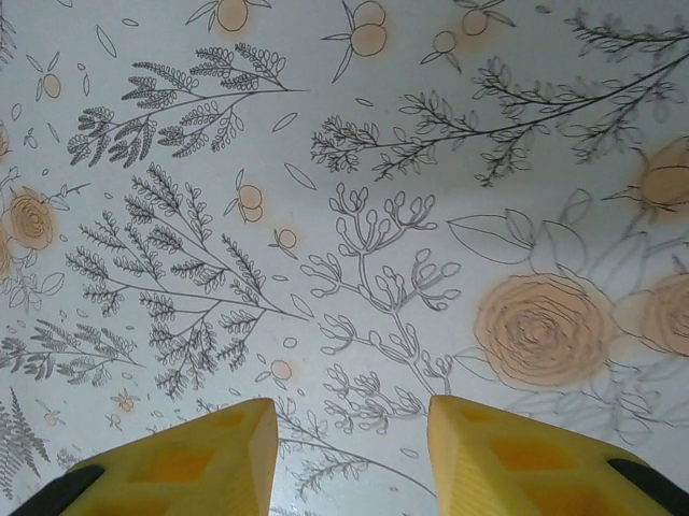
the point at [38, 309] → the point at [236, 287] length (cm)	12.2
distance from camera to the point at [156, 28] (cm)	14.7
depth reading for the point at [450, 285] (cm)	13.6
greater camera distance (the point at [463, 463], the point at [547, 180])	point at [547, 180]
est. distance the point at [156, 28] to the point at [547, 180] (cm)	14.0
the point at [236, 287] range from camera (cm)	16.5
